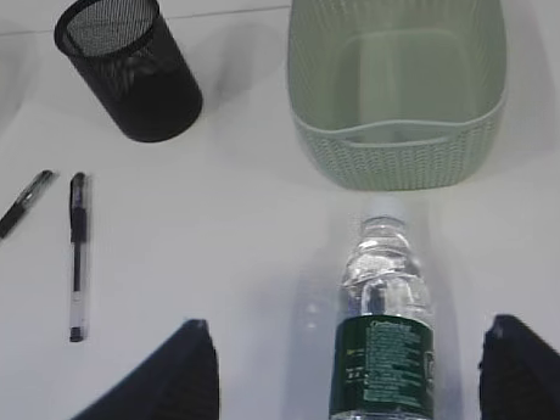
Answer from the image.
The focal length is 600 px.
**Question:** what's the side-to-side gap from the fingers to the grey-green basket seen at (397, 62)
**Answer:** From here, 55 millimeters to the right.

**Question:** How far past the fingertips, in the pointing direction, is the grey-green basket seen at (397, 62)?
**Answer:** 439 millimeters.

